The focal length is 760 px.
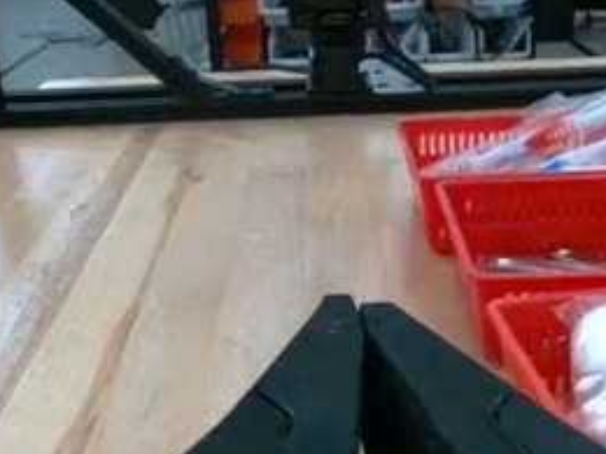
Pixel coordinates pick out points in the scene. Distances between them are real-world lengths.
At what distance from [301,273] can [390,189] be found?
139 mm

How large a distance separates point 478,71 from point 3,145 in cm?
48.7

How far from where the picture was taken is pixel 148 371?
1.253 ft

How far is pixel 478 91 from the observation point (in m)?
0.73

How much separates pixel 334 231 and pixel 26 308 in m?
0.20

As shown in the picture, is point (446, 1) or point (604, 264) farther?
point (446, 1)

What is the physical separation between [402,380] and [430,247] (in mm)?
417

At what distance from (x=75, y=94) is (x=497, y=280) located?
564 millimetres

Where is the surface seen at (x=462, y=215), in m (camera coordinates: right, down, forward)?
(0.095, -0.007, 0.454)

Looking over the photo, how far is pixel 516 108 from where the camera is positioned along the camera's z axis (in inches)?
28.82

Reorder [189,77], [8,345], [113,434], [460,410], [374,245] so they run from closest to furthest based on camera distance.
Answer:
[460,410] → [113,434] → [8,345] → [374,245] → [189,77]

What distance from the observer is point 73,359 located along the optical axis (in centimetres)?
39.3

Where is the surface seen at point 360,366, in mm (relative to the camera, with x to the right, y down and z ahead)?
(6, 15, 82)

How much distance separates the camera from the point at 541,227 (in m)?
0.46

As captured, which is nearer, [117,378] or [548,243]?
[117,378]

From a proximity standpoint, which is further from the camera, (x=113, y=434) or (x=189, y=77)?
(x=189, y=77)

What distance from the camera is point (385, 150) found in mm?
650

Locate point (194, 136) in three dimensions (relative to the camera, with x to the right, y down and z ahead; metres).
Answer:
(-0.102, -0.086, 0.702)

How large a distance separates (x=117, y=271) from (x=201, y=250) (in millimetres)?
56

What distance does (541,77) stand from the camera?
0.77 meters

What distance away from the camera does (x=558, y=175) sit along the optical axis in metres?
0.45

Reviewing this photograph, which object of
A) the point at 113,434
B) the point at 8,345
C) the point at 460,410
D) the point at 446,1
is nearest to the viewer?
the point at 460,410

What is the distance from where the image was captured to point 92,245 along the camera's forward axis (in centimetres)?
51.1
